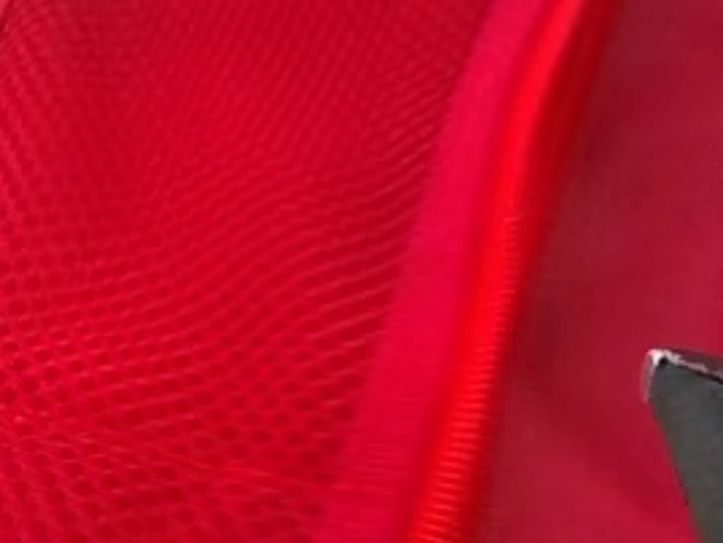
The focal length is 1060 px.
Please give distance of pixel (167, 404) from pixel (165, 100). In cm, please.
6.3 cm.
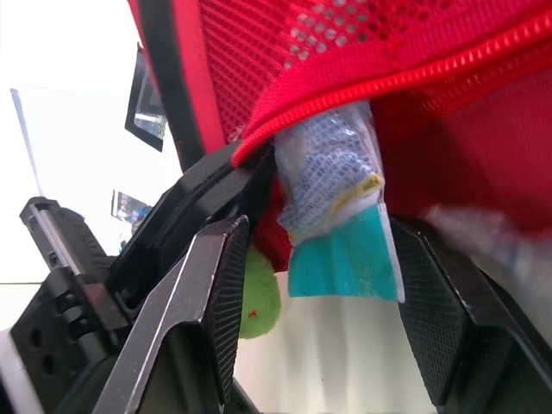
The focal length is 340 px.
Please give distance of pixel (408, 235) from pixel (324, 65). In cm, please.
4.4 cm.
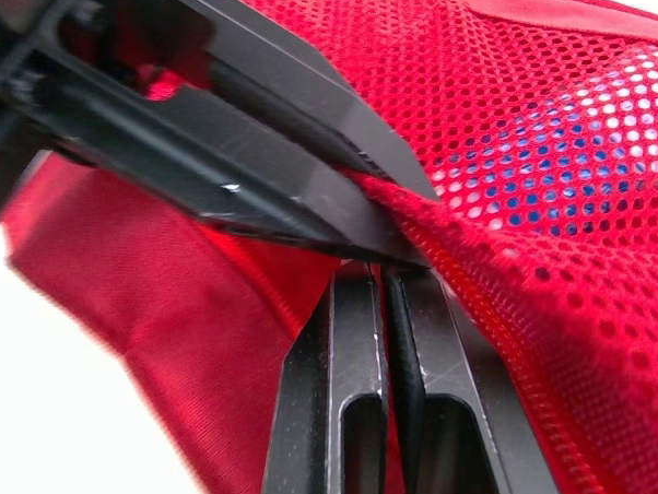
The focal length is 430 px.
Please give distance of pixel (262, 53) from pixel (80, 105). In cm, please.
3.0 cm.
